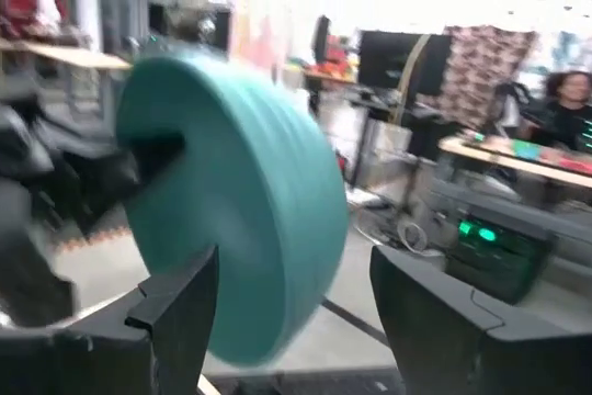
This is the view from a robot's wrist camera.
(1) The hollow at <224, 209> is to the right of the end effector, true? Reply YES or NO.
Solution: NO
(2) fingertips to the hollow at <224, 209>, forward component along the approach axis only? Give it in meters.
Solution: 0.119 meters
